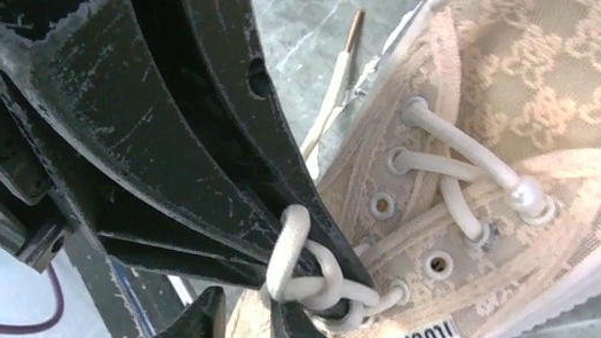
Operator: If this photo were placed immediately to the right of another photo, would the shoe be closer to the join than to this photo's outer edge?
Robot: no
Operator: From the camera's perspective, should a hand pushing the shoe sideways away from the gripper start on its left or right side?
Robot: left
